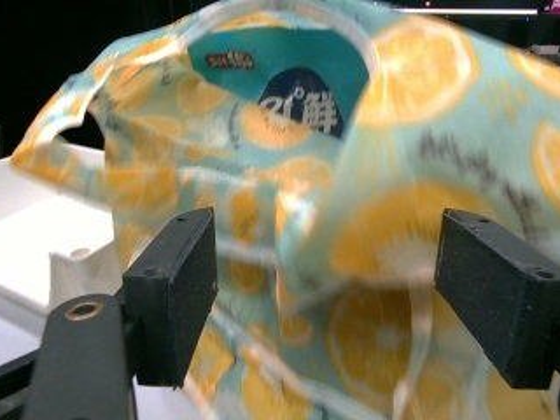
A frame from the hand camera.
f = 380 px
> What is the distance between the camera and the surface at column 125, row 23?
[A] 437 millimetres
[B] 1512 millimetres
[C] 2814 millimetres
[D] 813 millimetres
[B] 1512 millimetres
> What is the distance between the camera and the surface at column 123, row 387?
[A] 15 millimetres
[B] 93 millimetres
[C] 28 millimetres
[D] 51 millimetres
[D] 51 millimetres
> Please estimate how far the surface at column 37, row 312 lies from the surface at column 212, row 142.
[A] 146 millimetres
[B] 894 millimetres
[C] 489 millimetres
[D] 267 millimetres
[D] 267 millimetres
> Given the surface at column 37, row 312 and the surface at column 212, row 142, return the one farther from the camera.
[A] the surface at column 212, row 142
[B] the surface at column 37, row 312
[B] the surface at column 37, row 312
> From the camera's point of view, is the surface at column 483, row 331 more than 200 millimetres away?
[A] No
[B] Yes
[A] No
